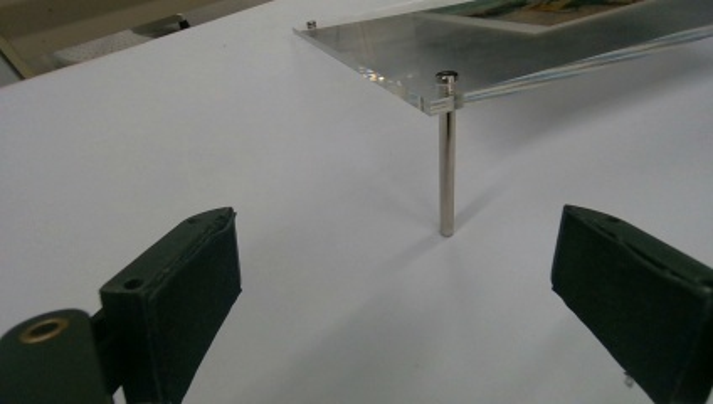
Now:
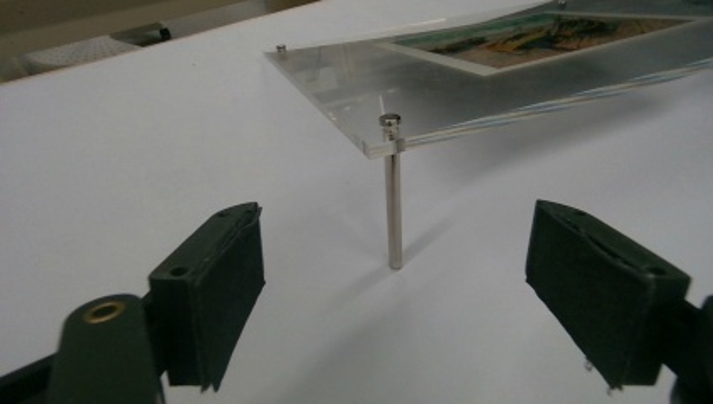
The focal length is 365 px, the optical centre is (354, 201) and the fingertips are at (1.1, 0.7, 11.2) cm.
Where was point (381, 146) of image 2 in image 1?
[439, 102]
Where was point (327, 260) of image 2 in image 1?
[374, 229]
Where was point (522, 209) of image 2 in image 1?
[577, 176]
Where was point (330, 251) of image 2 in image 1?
[377, 220]
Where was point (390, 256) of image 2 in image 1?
[442, 223]
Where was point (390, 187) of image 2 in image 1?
[445, 148]
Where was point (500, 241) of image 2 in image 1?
[555, 207]
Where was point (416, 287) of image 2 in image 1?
[466, 256]
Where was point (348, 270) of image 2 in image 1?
[397, 238]
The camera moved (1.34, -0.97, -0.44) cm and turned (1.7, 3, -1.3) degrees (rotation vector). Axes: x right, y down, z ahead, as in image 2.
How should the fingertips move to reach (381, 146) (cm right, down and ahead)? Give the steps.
In image 1: (439, 102)
Lens distortion: small
Corrected for the turn = (439, 102) rotated by (-1.7, -3, 1.3) degrees = (421, 116)
Disparity in x = 421 - 381 = 40 px
Pixels from centre = 421 - 354 = 67 px
Depth = (focal length · move right - pixels from centre · move ahead) / disparity = (365 · 1.34 - 67 · (-0.44)) / 40 = (489.1 - (-29.48)) / 40 = 518.58 / 40 = 13.0 cm
Right of the camera = (x - centre x) · depth / focal length = (381 - 354) · 13.0 / 365 = 1.0 cm
Down from the camera = (y - centre y) · depth / focal length = (146 - 201) · 13.0 / 365 = -2.0 cm
From the fingertips = (right, down, depth) - fingertips = (1.0, -2.0, 13.0) - (1.1, 0.7, 11.2) = (-0.1, -2.7, 1.8) cm
If I closed now, would that point be between the fingertips? no
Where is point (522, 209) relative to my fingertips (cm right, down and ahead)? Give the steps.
In image 1: (577, 176)
Lens distortion: small
Corrected for the turn = (577, 176) rotated by (-1.7, -3, 1.3) degrees = (552, 192)
Disparity in x = 552 - 522 = 30 px
Pixels from centre = 552 - 354 = 198 px
Depth = (focal length · move right - pixels from centre · move ahead) / disparity = (365 · 1.34 - 198 · (-0.44)) / 30 = (489.1 - (-87.12)) / 30 = 576.22 / 30 = 19.2 cm
Right of the camera = (x - centre x) · depth / focal length = (522 - 354) · 19.2 / 365 = 8.8 cm
Down from the camera = (y - centre y) · depth / focal length = (209 - 201) · 19.2 / 365 = 0.4 cm
From the fingertips = (right, down, depth) - fingertips = (8.8, 0.4, 19.2) - (1.1, 0.7, 11.2) = (7.7, -0.3, 8.0) cm
If I closed now, would that point be between the fingertips? no
